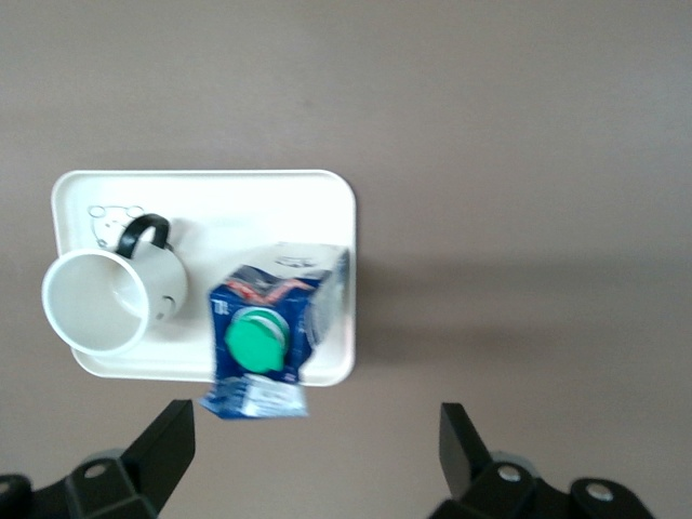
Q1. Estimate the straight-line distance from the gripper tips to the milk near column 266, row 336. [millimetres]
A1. approximately 73 millimetres

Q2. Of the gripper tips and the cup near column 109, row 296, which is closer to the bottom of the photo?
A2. the gripper tips

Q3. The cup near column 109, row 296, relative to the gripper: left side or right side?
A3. left

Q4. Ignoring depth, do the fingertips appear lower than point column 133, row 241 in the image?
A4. yes

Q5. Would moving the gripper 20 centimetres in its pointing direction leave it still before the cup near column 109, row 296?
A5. yes

